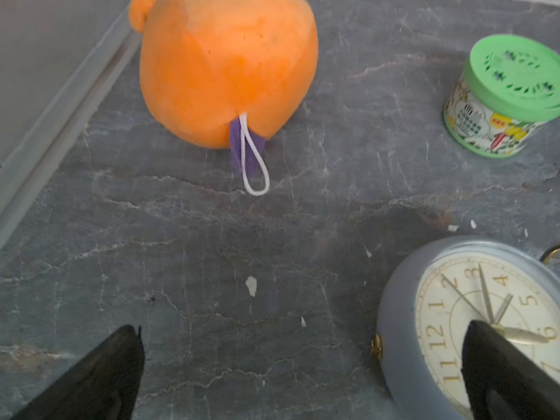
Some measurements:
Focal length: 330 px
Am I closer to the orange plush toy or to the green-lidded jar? the orange plush toy
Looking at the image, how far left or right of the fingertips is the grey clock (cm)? right 6.4 centimetres
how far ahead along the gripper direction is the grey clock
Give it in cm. 3.1 centimetres
